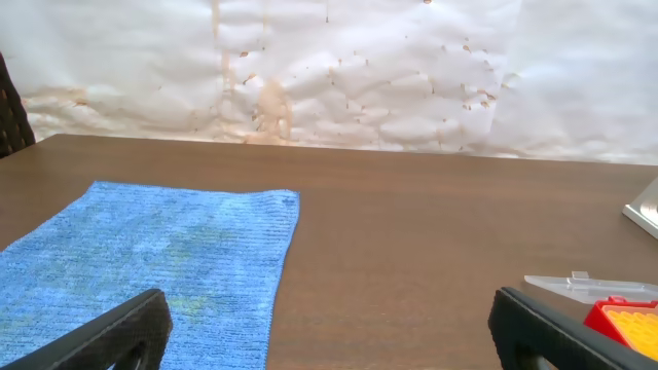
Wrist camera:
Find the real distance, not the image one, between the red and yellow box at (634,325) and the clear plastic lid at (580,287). About 4.5in, straight-line.
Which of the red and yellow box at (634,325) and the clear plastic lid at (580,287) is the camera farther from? Looks like the clear plastic lid.
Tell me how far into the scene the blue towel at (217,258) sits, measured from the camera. That's 13.9in.
